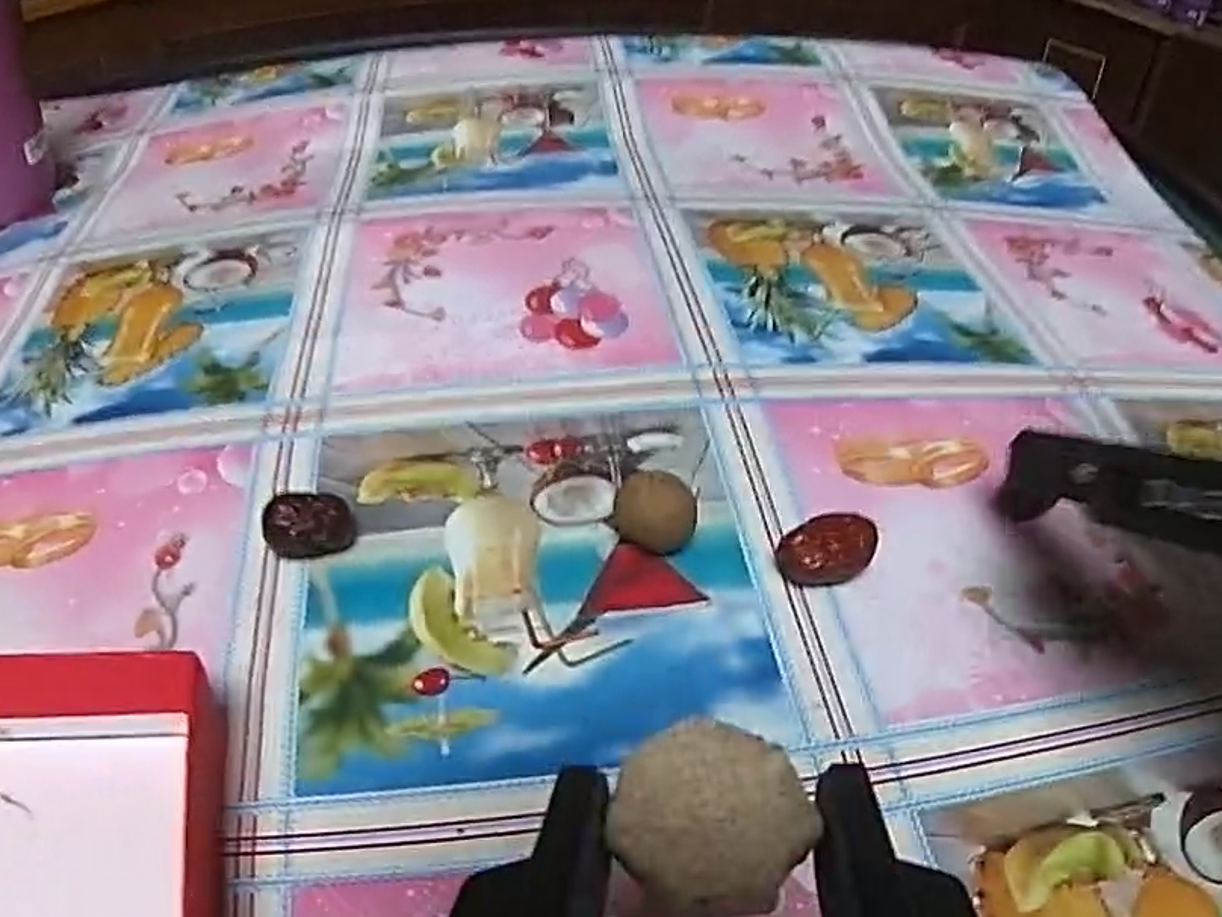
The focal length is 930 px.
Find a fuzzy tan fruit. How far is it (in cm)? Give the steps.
Location: (710, 831)
Endpoints: (641, 889), (780, 750)
Size in pixels = √((780 − 641)² + (889 − 750)²) = 197 px
Physical size ≈ 2.6 cm
Depth = focal length × physical size / size in pixels = 930 × 2.6 / 197 = 12.3 cm
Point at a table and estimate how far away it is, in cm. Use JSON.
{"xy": [566, 291], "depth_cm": 34.5}
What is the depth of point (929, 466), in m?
0.298
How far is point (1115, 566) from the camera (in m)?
0.278
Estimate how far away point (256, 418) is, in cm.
28.0
